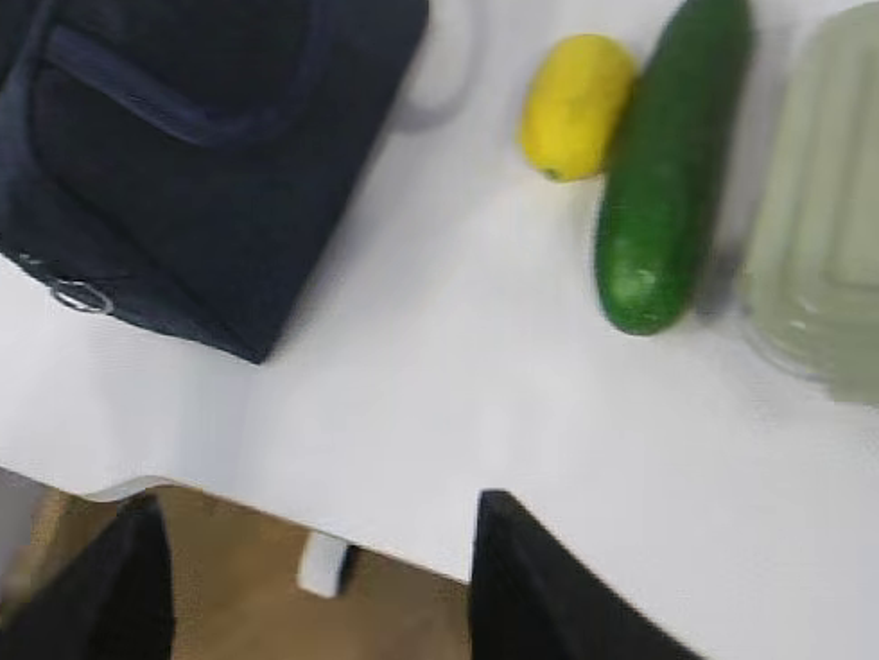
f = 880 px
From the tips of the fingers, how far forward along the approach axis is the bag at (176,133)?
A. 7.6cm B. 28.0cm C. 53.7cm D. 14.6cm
B
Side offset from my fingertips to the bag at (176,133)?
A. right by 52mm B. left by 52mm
B
